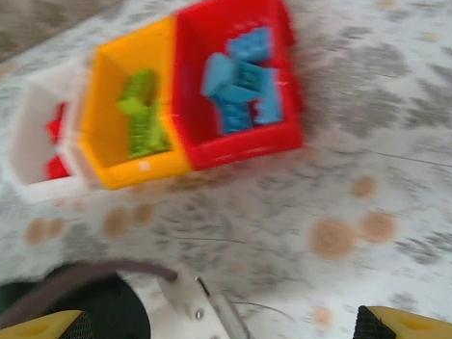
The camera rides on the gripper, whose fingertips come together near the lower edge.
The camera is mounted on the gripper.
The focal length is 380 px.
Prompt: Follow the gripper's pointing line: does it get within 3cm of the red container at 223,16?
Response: no

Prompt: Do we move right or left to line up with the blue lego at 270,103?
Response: right

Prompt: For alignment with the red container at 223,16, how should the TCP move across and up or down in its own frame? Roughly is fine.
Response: 1cm right; 6cm up

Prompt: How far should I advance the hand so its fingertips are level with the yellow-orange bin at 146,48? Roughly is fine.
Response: 42cm

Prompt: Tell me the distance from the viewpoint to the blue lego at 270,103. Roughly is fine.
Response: 38cm

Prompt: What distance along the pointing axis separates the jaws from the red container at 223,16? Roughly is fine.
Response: 39cm

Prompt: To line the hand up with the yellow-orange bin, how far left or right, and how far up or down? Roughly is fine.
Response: 9cm left; 3cm up

